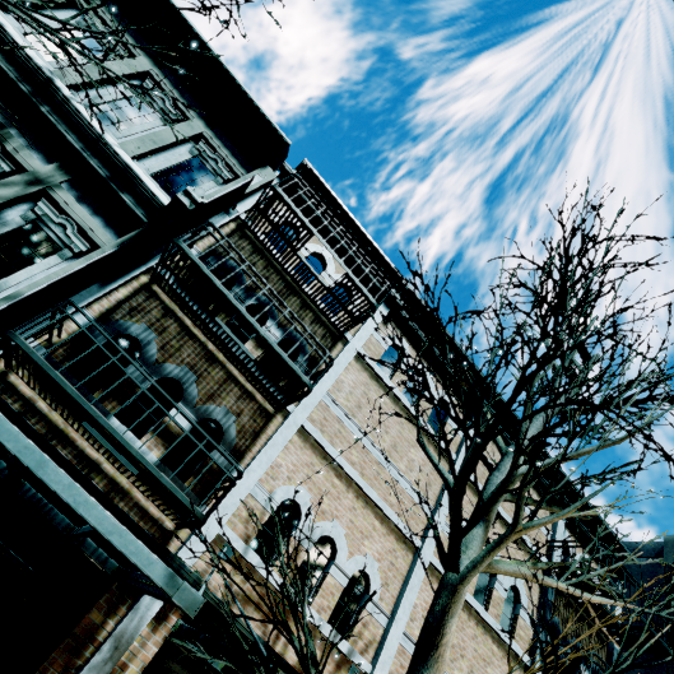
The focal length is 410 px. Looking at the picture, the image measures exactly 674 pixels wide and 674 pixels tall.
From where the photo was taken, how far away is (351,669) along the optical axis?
658 centimetres

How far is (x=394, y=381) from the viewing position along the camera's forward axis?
33.0 ft

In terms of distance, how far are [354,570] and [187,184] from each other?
27.3 feet

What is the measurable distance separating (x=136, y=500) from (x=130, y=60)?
872 centimetres

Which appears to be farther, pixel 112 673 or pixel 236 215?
pixel 236 215

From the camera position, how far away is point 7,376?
5.35 metres

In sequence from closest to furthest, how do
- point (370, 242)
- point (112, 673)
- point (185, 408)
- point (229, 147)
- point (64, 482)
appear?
point (64, 482) < point (112, 673) < point (185, 408) < point (229, 147) < point (370, 242)

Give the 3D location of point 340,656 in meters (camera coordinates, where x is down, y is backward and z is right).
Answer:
(5.44, -6.58, 0.06)

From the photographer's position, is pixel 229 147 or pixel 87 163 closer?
pixel 87 163

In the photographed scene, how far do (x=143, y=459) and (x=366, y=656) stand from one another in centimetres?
547

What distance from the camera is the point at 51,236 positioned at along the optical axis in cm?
636

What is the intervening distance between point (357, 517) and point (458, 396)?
4912 mm

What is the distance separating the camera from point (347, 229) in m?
11.2

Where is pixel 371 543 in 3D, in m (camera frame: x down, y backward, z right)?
(4.08, -7.83, 0.67)

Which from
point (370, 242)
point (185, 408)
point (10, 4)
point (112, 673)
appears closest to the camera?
point (10, 4)

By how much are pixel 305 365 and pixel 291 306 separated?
4.52 ft

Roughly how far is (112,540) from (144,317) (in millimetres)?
4625

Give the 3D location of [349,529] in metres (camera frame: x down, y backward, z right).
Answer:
(3.73, -7.67, 0.24)

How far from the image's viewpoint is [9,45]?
22.1 feet

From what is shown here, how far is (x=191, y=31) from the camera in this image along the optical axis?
9.28 m

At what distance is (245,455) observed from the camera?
6984mm

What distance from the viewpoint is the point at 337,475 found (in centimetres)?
797

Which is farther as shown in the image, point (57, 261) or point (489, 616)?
point (489, 616)
